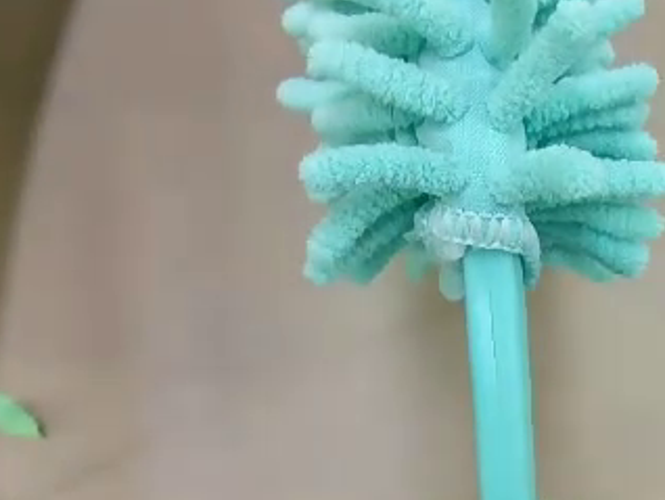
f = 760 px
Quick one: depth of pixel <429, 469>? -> 35.5 cm
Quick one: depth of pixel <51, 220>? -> 42.4 cm
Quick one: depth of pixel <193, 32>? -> 44.2 cm
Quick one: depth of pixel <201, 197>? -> 41.1 cm
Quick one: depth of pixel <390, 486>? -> 35.6 cm
